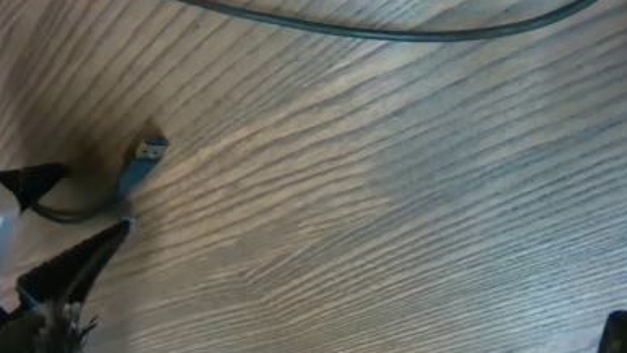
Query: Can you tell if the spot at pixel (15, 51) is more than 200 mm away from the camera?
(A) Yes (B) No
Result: A
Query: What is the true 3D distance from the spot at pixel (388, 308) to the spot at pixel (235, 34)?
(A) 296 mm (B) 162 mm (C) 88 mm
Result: B
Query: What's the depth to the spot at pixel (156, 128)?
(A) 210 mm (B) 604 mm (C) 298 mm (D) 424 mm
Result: C
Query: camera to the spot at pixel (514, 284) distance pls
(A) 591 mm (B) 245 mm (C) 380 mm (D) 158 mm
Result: B
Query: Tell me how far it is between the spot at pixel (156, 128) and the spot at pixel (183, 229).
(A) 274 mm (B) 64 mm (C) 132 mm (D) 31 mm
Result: B
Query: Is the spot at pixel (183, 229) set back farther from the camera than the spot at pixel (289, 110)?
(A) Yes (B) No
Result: A
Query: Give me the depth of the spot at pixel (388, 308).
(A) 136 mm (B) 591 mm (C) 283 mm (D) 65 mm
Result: C
